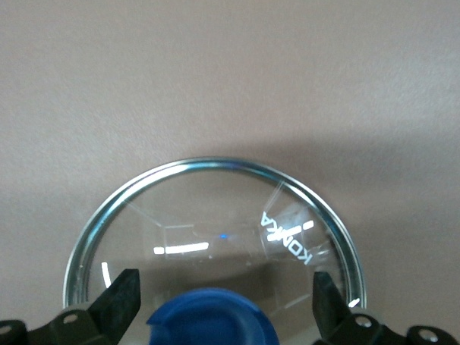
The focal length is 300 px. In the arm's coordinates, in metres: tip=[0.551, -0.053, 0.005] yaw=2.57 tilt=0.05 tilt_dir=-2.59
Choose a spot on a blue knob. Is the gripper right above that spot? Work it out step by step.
Blue knob: at (213, 326)
Going straight down, the gripper lands at: (226, 288)
Gap right in the image ≈ -0.005 m
Gap up in the image ≈ -0.005 m
Image right, in the arm's axes = (cos(yaw), sin(yaw)) = (cos(2.57), sin(2.57)) = (-0.841, 0.541)
Image up, in the arm's axes = (-sin(yaw), cos(yaw)) = (-0.541, -0.841)
Move = gap right × image right + gap up × image up = -0.005 × (-0.841, 0.541) + (-0.005) × (-0.541, -0.841) = (0.007, 0.001) m
Target = tip + move = (0.551, -0.053) + (0.007, 0.001) = (0.558, -0.052) m
Distance to move = √(0.007² + 0.001²) = 0.007 m
Lined up (within 0.02 m)? 0.007 < 0.02, so yes
